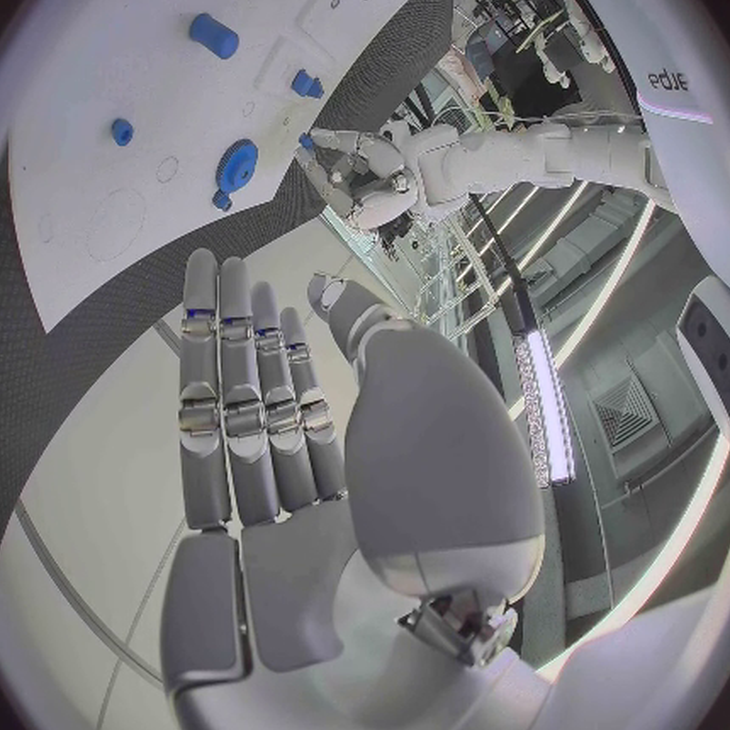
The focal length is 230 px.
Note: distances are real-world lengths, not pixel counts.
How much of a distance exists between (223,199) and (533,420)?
2.348ft

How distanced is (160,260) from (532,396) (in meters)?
0.772

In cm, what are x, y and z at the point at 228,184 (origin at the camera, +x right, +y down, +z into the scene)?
(-16.2, -17.3, 20.9)

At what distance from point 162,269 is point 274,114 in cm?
21.3

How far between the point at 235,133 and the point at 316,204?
0.538 meters

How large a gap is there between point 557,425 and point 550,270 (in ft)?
8.290

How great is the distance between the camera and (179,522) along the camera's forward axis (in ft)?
2.396

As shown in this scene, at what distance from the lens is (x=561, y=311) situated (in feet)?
5.834

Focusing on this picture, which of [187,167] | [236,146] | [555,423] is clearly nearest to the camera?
[187,167]

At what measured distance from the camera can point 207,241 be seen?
28.5cm

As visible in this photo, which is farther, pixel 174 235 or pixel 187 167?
pixel 174 235

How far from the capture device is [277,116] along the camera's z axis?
20.5 cm

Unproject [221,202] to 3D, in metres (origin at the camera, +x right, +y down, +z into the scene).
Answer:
(-0.183, -0.166, 0.228)

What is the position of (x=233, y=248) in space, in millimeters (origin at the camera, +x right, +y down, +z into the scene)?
(-260, -185, 385)

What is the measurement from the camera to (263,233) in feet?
1.545

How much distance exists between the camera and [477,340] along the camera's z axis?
211.7 cm

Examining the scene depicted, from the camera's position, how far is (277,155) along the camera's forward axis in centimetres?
27.5

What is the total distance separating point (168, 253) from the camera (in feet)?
0.698

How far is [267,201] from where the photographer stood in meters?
0.363

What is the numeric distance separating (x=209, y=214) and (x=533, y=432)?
73.5cm

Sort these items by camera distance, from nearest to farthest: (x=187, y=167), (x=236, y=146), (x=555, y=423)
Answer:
(x=187, y=167) → (x=236, y=146) → (x=555, y=423)

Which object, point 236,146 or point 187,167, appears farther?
point 236,146
